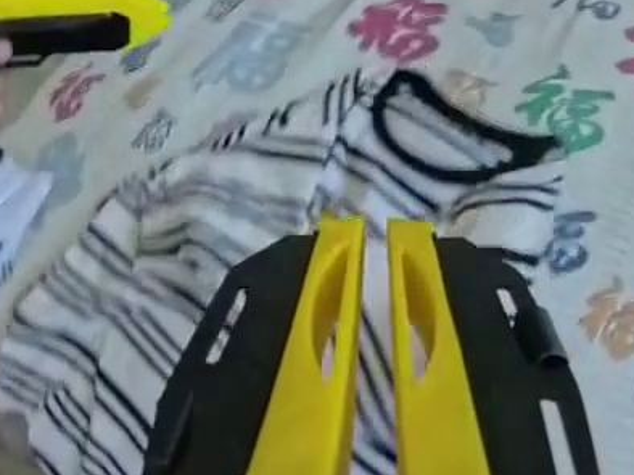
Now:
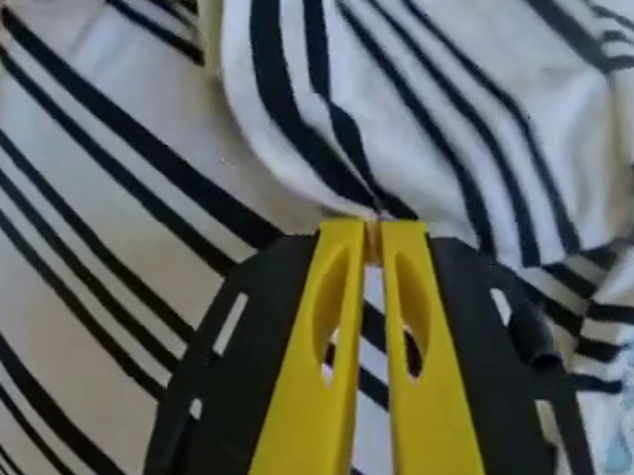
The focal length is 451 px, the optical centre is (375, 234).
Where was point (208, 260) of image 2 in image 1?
hidden
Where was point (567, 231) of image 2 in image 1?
hidden
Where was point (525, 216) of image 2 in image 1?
hidden
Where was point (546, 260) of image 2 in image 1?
hidden
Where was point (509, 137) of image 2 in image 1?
hidden
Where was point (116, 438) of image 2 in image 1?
out of view
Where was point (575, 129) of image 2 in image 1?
hidden
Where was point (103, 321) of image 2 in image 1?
out of view
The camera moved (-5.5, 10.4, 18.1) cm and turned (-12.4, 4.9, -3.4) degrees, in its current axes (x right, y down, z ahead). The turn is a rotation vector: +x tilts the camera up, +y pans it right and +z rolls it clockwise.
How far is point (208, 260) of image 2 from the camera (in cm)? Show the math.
Same point in image 1: hidden, so can't triangulate
Estimated depth ~ 18.6 cm
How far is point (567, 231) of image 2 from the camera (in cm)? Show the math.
Same point in image 1: hidden, so can't triangulate
Estimated depth ~ 17.4 cm
